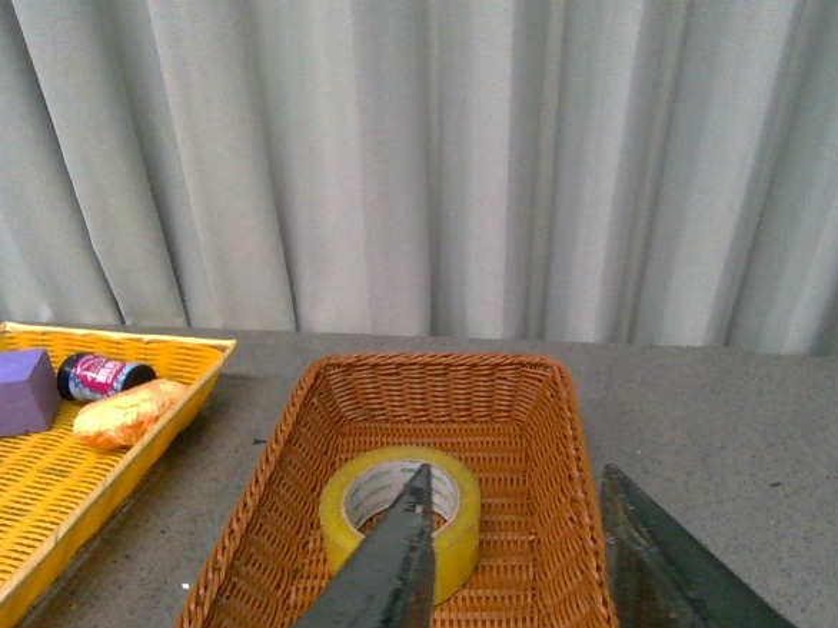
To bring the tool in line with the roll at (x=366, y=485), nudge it left.
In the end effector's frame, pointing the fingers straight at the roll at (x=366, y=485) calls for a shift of 0.08 m left and 0.22 m down.
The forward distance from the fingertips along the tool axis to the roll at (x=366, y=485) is 0.23 m.
